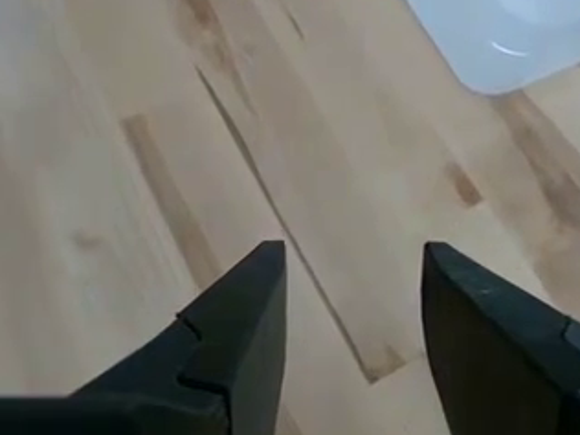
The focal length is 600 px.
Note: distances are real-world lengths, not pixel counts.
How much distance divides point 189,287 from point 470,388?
0.179 metres

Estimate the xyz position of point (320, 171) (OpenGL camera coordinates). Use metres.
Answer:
(0.014, 0.021, -0.271)

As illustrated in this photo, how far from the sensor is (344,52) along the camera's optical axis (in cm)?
29.4

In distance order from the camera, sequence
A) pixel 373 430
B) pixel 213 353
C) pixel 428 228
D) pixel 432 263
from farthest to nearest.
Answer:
pixel 428 228 → pixel 373 430 → pixel 432 263 → pixel 213 353

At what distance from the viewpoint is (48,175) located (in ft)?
0.873

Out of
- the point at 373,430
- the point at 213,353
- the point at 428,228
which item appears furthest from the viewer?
the point at 428,228

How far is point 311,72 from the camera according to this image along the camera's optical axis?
11.39 inches

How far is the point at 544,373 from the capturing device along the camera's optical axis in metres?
0.065

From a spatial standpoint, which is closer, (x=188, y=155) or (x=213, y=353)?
(x=213, y=353)

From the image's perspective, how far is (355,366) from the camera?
9.54 inches

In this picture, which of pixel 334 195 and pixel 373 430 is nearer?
pixel 373 430

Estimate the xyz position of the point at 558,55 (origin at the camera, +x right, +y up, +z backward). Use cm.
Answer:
(12.4, 7.4, -26.7)

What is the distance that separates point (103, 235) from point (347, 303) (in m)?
0.107

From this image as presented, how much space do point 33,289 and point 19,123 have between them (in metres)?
0.079

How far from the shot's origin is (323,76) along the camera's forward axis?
11.37 inches

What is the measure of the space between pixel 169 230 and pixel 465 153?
5.48 inches

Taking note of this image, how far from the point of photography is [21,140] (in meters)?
0.271

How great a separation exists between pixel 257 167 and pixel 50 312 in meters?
0.105

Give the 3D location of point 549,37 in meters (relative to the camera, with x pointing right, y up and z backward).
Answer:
(0.106, 0.073, -0.236)

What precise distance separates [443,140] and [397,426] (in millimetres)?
129

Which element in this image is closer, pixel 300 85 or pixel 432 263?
pixel 432 263

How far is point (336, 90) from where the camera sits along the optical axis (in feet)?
0.938

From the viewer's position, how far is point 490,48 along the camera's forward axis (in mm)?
250
